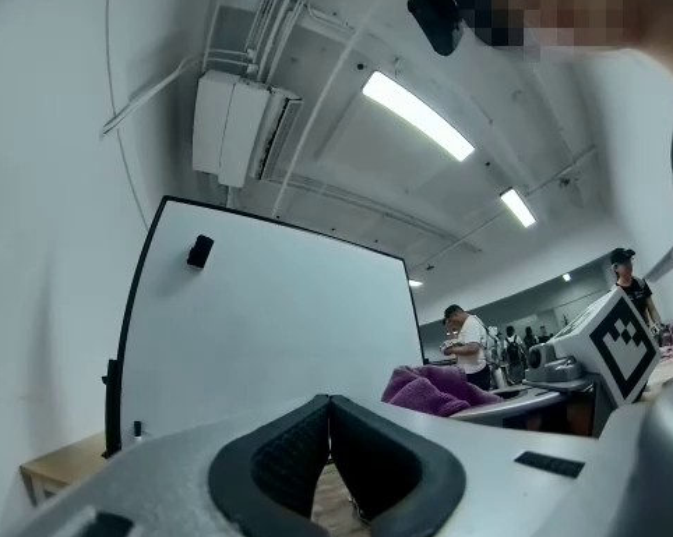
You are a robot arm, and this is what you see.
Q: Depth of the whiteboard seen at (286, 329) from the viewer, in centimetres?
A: 64.5 cm.
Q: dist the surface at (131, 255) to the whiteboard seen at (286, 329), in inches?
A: 52.4 in.
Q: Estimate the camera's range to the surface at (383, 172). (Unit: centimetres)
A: 264.5 cm.
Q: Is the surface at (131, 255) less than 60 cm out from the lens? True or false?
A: False.
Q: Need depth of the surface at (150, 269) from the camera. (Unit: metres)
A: 0.497 m.
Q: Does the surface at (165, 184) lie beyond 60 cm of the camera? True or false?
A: True.
